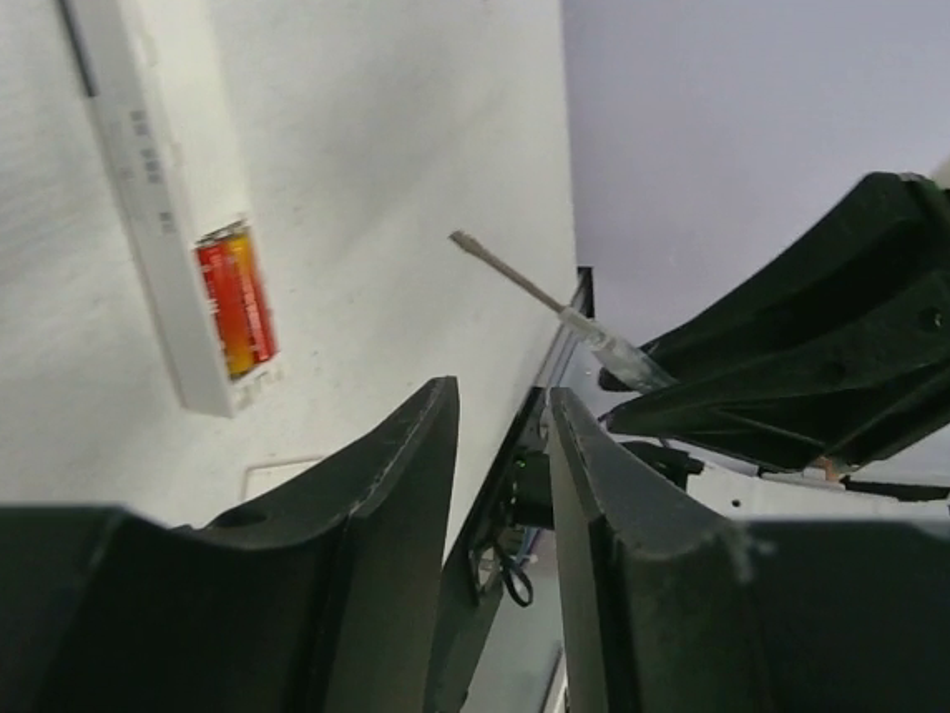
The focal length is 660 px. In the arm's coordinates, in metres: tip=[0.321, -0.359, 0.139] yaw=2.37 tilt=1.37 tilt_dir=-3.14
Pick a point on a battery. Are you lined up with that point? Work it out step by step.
Battery: pixel (215, 256)
Spot straight below the gripper: (100, 362)
Offset right in the picture ≈ 0.020 m
Offset up in the picture ≈ 0.029 m
Picture right, in the arm's axes = (cos(yaw), sin(yaw)) = (cos(2.37), sin(2.37)) = (-0.717, 0.697)
Picture up, in the arm's axes = (-sin(yaw), cos(yaw)) = (-0.697, -0.717)
Move = offset right × picture right + offset up × picture up = 0.020 × (-0.717, 0.697) + 0.029 × (-0.697, -0.717) = (-0.035, -0.007) m
Target = tip + move = (0.321, -0.359) + (-0.035, -0.007) = (0.286, -0.366) m
Length of the move = √((-0.035)² + (-0.007)²) = 0.036 m
Lined up (within 0.02 m)? 0.036 ≥ 0.02, so no
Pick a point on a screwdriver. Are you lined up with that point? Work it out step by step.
Screwdriver: pixel (628, 363)
Spot straight below the gripper: (100, 362)
Offset right in the picture ≈ 0.083 m
Offset up in the picture ≈ -0.006 m
Picture right, in the arm's axes = (cos(yaw), sin(yaw)) = (cos(2.37), sin(2.37)) = (-0.717, 0.697)
Picture up, in the arm's axes = (-sin(yaw), cos(yaw)) = (-0.697, -0.717)
Move = offset right × picture right + offset up × picture up = 0.083 × (-0.717, 0.697) + (-0.006) × (-0.697, -0.717) = (-0.055, 0.062) m
Target = tip + move = (0.321, -0.359) + (-0.055, 0.062) = (0.266, -0.297) m
Length of the move = √((-0.055)² + 0.062²) = 0.083 m
Lined up (within 0.02 m)? 0.083 ≥ 0.02, so no
